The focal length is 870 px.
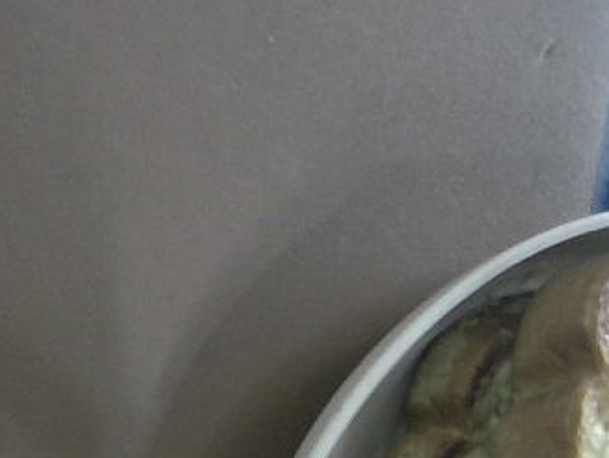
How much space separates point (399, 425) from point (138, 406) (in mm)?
58

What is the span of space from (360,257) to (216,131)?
4.5 centimetres

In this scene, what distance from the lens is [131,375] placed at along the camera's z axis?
0.172m

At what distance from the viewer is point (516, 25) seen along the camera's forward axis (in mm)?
217

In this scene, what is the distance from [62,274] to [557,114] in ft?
0.427

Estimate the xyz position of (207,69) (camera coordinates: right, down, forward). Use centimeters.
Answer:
(-2.0, -3.2, 17.8)

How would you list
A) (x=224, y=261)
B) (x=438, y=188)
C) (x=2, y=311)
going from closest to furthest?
(x=2, y=311) → (x=224, y=261) → (x=438, y=188)

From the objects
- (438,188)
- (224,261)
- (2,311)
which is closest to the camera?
(2,311)

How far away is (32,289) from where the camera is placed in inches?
6.36

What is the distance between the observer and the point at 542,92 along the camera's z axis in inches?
8.77

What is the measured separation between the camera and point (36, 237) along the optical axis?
16.1cm

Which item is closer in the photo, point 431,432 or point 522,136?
point 431,432

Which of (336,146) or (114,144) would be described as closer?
(114,144)

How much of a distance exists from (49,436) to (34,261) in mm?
35

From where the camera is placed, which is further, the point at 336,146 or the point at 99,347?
the point at 336,146

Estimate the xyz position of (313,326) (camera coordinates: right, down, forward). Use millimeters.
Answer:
(2, 22, 194)

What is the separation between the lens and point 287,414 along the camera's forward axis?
19.1cm

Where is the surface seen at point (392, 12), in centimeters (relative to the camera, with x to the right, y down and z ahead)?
(1.9, -4.8, 19.9)

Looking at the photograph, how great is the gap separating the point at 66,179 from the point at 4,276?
0.022 meters

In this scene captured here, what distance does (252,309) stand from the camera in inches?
7.31

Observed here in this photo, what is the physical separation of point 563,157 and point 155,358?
0.117 metres

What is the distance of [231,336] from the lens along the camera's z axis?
18.4 cm

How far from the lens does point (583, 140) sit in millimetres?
231
